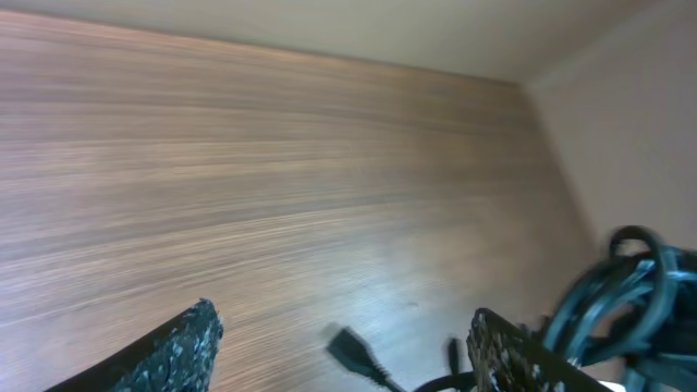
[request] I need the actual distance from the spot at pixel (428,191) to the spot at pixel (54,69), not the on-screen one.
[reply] around 0.455 m
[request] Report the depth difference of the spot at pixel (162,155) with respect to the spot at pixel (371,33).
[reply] around -0.164 m
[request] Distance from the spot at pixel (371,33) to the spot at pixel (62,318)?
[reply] around 0.480 m
